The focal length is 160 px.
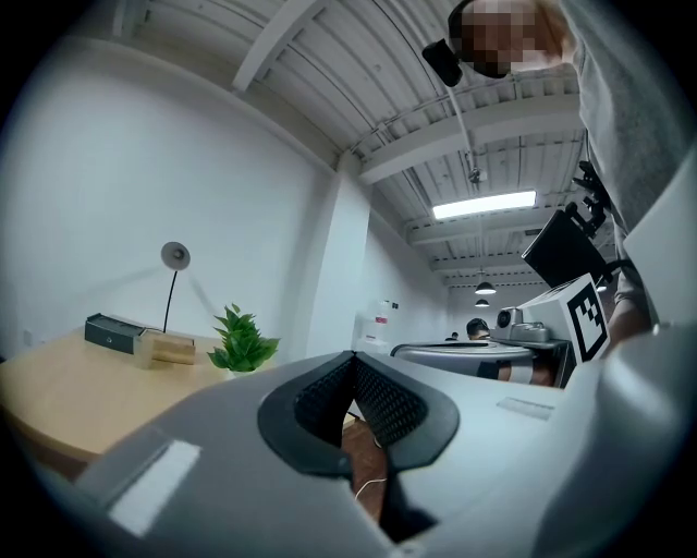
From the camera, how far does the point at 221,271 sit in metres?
0.936

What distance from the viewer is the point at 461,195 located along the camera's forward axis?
6.670 feet

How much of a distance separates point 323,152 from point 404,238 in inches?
78.86

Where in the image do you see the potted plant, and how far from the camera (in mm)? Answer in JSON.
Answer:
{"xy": [241, 341], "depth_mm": 419}

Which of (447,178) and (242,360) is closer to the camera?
(242,360)

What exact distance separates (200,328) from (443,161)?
110.86 inches

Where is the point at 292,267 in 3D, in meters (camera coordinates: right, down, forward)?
(-0.485, -0.073, 1.339)

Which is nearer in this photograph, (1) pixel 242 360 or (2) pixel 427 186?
(1) pixel 242 360

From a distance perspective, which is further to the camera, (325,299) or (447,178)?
(447,178)

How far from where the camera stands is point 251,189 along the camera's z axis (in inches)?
42.30

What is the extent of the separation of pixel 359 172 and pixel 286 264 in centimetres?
136.1

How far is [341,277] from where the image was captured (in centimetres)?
143.5

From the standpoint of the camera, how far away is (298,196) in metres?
1.399

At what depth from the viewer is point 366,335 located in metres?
1.657

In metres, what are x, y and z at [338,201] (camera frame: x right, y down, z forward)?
(-0.112, -0.712, 1.474)

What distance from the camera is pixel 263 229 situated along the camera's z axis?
3.801ft

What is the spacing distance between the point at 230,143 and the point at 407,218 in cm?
282.9

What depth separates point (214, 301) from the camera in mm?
889
